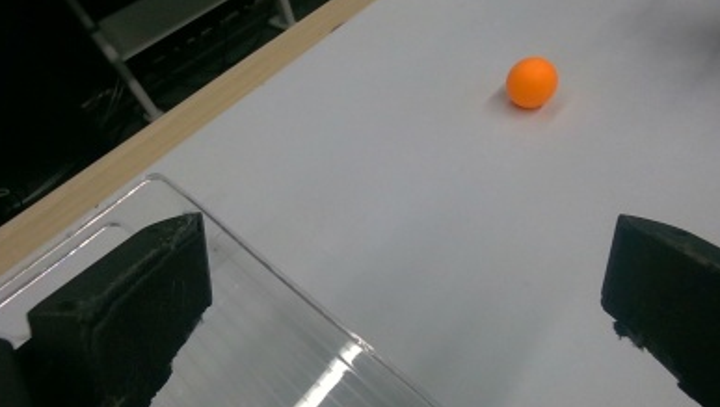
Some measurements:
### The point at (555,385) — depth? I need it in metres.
0.214 metres

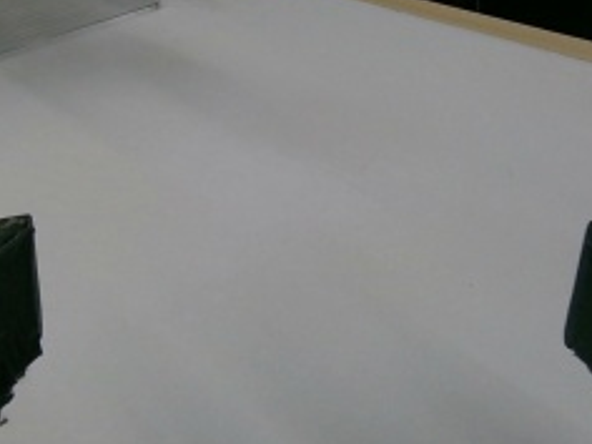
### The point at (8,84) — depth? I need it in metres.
0.351 metres

